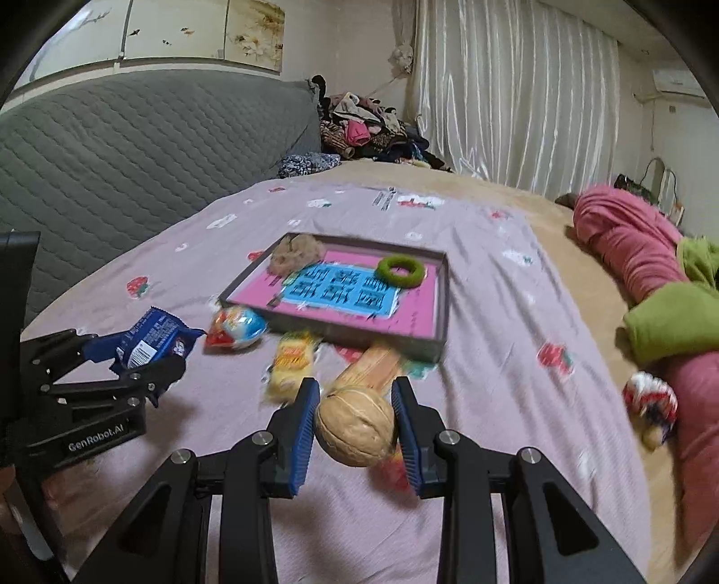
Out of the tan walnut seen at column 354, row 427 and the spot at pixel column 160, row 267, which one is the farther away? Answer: the spot at pixel column 160, row 267
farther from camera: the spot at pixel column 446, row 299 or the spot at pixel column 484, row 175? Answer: the spot at pixel column 484, row 175
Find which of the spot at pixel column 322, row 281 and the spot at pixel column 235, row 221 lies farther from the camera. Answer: the spot at pixel column 235, row 221
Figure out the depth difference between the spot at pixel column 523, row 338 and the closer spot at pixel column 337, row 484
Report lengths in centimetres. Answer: 14.1cm
